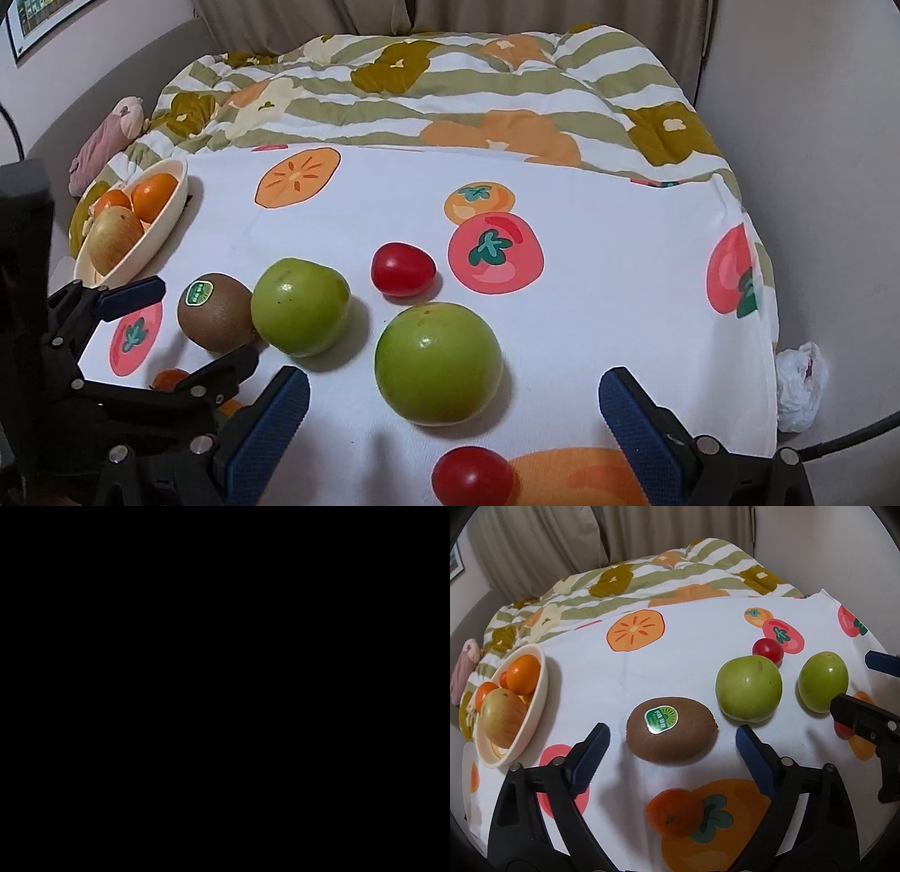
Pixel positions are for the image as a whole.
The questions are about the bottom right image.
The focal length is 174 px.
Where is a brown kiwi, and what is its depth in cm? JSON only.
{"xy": [671, 727], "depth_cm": 10.4}
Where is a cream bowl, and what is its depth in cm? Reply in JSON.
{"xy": [543, 674], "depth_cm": 15.7}
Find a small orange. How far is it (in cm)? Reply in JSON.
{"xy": [675, 813], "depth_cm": 7.9}
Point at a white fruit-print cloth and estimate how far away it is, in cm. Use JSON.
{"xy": [647, 674], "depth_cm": 17.5}
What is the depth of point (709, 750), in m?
0.126
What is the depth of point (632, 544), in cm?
87.3
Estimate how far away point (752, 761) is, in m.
0.082
